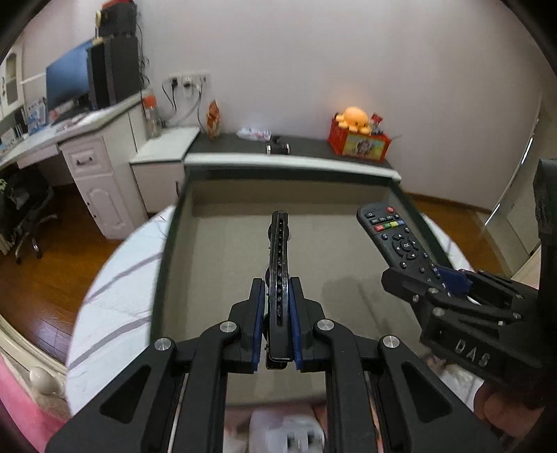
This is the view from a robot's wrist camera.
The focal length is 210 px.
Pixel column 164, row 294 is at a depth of 14.0 cm.
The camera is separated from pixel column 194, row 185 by 24.1 cm.
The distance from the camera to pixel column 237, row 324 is 7.7 cm.
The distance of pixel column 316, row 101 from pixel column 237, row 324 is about 130.4 cm.
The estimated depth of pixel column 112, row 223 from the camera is 95.3 cm.
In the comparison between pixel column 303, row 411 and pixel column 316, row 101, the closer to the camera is pixel column 303, row 411.
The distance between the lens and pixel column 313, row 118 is 116.4 cm.
